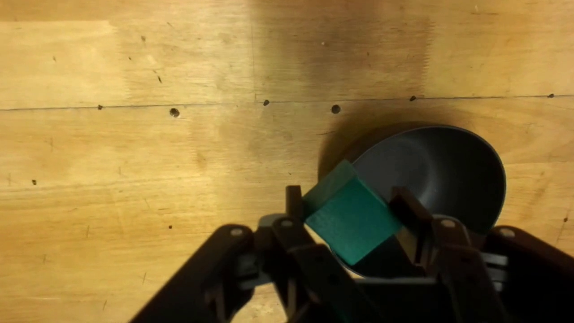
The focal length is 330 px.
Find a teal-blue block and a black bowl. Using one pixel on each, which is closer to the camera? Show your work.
Teal-blue block: pixel (351, 219), depth: about 14.8 cm
Black bowl: pixel (435, 159), depth: about 34.0 cm
Depths: 14.8 < 34.0
Answer: teal-blue block
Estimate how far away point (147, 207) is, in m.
0.361
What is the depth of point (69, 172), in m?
0.337
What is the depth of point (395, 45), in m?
0.307
